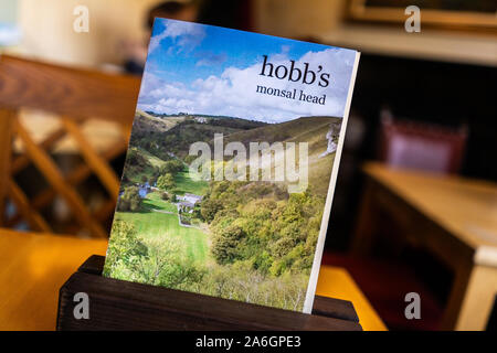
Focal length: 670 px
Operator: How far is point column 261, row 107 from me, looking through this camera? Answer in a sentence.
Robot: The depth is 48.5 cm.
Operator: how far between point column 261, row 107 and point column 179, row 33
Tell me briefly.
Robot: 7.9 cm or so.
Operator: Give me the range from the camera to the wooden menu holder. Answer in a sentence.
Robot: That's 47.0 cm.
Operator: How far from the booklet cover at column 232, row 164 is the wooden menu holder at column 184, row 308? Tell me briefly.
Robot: Straight line: 10.7 cm.
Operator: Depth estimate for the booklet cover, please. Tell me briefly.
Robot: Approximately 48.6 cm.
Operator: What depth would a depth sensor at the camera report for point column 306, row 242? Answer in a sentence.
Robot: It's about 48.4 cm away.
